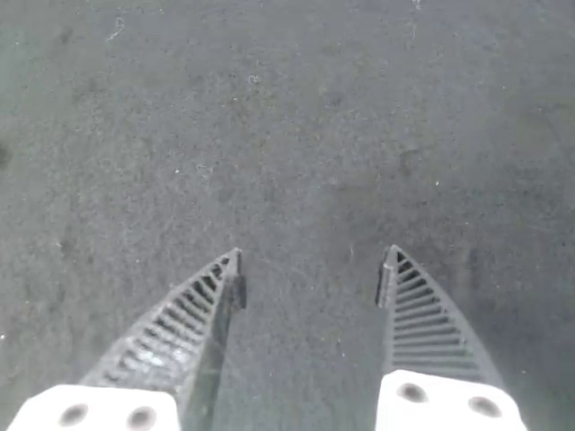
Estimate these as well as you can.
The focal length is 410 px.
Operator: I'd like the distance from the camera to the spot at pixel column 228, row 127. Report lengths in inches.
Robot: It's 8.1 in away.
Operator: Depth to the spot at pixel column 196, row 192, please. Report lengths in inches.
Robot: Roughly 7.9 in from the viewpoint.
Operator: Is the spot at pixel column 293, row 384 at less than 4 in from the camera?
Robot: No.
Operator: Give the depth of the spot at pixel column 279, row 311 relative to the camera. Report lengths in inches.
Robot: It's roughly 6.9 in from the lens.
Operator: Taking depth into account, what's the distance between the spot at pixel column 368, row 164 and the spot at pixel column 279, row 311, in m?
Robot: Approximately 0.076 m.
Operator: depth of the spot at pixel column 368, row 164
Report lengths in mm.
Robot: I'd say 185 mm.
